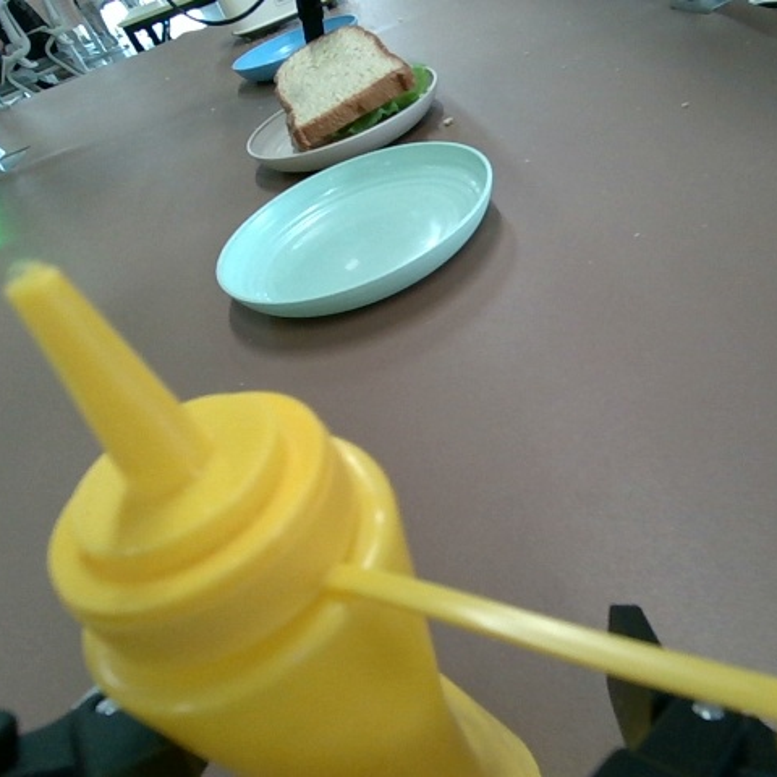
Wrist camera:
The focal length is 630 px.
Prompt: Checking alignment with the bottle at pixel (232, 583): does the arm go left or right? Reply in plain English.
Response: Left for the bottle at pixel (232, 583).

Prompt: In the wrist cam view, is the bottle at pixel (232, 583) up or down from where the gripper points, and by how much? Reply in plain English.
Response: 4.7 centimetres up in the tool frame.

